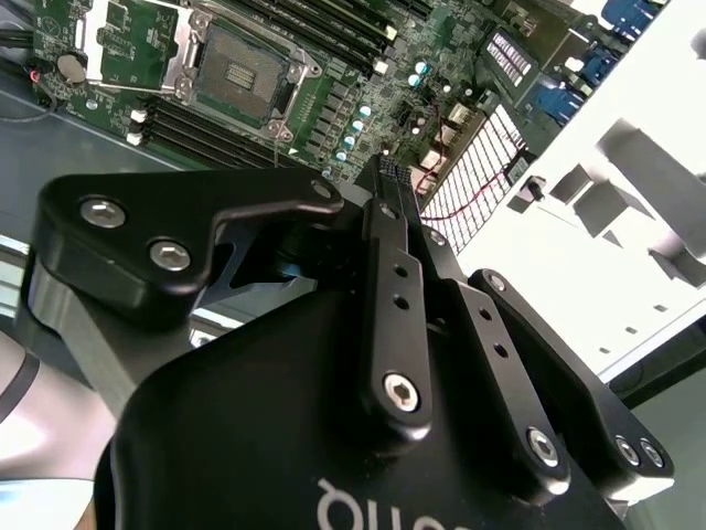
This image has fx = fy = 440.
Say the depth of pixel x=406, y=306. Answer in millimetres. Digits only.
89
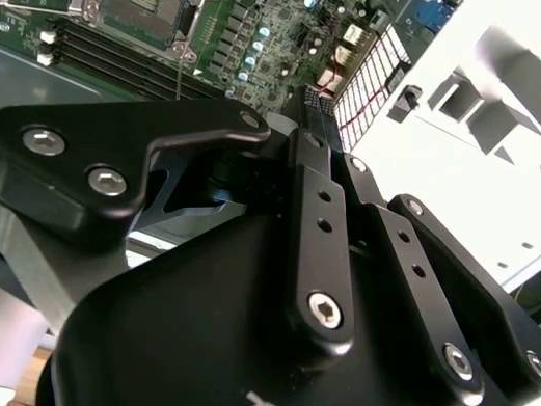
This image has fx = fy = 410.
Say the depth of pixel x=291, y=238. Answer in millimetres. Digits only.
82
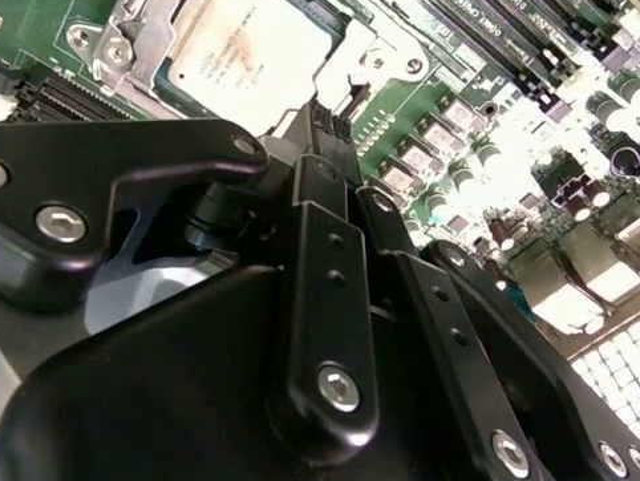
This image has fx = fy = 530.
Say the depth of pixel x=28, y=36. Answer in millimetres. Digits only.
165
